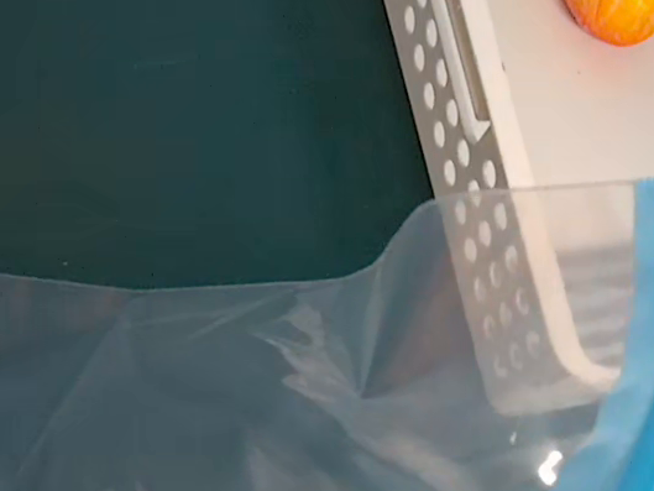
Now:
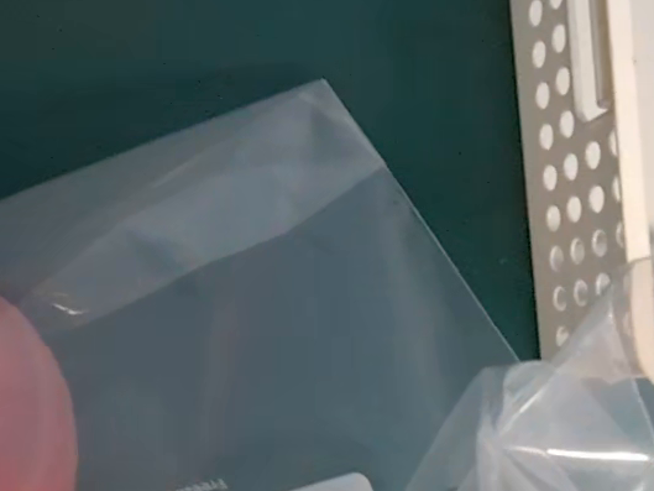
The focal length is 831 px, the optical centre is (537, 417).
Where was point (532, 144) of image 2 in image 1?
[439, 184]
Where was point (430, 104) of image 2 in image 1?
[332, 166]
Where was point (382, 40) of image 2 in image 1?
[272, 113]
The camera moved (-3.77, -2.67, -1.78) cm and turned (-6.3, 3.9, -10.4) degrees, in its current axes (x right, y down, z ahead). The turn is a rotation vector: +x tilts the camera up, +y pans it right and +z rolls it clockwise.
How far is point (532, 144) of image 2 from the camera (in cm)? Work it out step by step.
Same point in image 1: (439, 184)
Lens distortion: small, but non-square pixels can throw off triangulation
Estimated depth: about 33.0 cm
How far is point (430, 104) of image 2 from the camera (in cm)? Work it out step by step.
Same point in image 1: (332, 166)
Lens distortion: small, but non-square pixels can throw off triangulation
Estimated depth: about 31.7 cm
